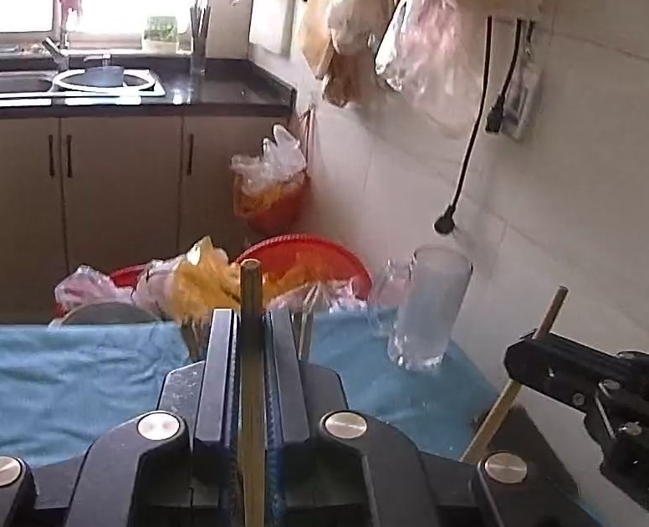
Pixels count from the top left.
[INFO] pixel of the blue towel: (22, 386)
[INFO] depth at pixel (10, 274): 1460 millimetres
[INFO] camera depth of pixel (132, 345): 616 millimetres
